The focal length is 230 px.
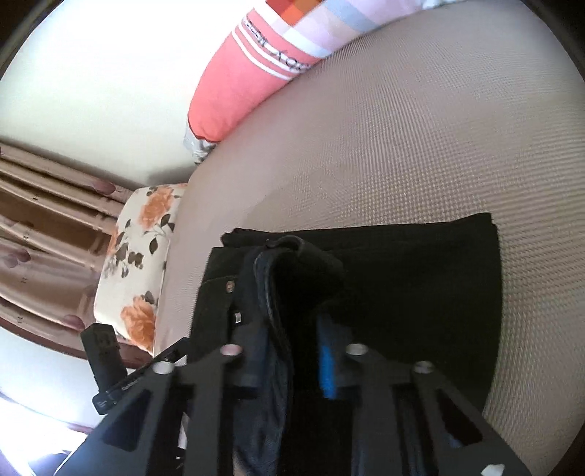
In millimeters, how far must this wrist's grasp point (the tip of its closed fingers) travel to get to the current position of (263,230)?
137

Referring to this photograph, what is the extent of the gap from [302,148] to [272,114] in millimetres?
154

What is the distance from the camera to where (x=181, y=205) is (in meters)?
0.678

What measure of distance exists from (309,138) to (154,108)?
582mm

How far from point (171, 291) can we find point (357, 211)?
0.504 m

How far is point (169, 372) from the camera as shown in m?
0.066

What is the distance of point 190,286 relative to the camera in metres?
0.396

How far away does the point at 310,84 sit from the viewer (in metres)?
0.275

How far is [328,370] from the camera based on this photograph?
0.073 m

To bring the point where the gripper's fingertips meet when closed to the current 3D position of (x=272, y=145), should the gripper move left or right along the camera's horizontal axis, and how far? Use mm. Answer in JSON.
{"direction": "left", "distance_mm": 29}

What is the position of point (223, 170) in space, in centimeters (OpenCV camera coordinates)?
(-13.9, -16.2, 42.9)

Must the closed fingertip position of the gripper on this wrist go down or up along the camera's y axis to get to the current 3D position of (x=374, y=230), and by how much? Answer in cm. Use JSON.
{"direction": "up", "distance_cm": 4.8}

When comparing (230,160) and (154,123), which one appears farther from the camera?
(154,123)

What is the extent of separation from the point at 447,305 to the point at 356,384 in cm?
6.4

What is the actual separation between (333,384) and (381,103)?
8.66 inches

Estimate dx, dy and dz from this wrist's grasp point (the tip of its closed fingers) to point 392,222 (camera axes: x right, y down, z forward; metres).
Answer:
(0.065, -0.054, 0.009)

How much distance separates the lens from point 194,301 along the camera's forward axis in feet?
1.184

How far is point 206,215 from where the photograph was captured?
429 millimetres

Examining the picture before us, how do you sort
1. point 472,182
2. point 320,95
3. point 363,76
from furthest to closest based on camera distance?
1. point 320,95
2. point 363,76
3. point 472,182

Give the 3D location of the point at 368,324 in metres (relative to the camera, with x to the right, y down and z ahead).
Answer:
(0.043, 0.042, 0.117)

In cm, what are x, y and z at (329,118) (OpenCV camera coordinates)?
(4.2, -14.6, 21.9)

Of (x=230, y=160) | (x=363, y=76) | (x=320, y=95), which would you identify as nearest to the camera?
(x=363, y=76)

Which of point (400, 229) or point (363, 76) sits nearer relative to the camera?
point (400, 229)

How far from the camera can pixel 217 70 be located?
1.063ft

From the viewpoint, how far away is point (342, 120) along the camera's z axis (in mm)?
202

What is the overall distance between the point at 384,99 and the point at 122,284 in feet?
2.801
